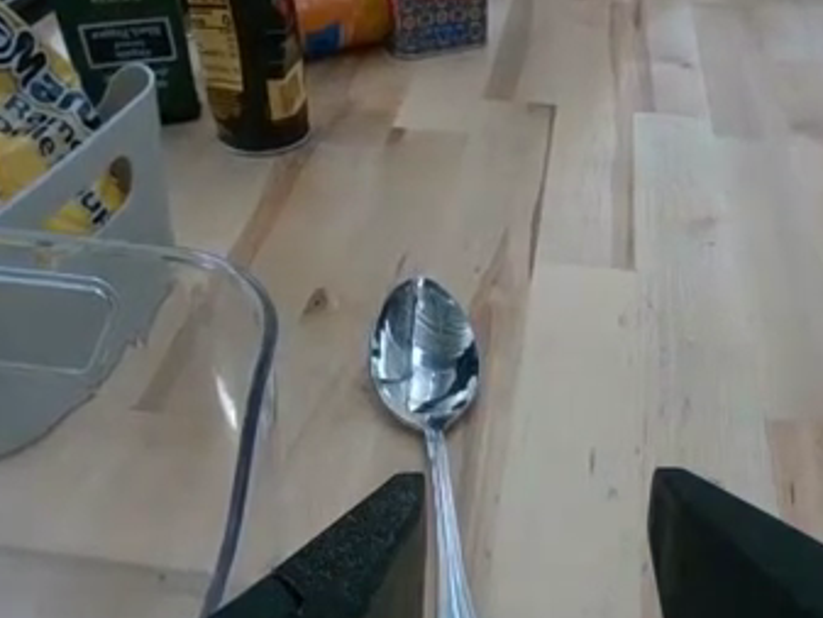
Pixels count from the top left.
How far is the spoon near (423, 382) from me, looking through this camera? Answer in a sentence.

The spoon near (423, 382) lies at roughly 26.7cm from the camera.

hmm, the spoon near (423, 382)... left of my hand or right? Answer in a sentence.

Aligning the TCP with the spoon near (423, 382) requires a shift to the left.

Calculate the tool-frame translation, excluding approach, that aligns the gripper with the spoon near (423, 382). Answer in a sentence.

The alignment correction needed for the spoon near (423, 382) in gripper coordinates is 2.6cm to the left and 4.1cm down.

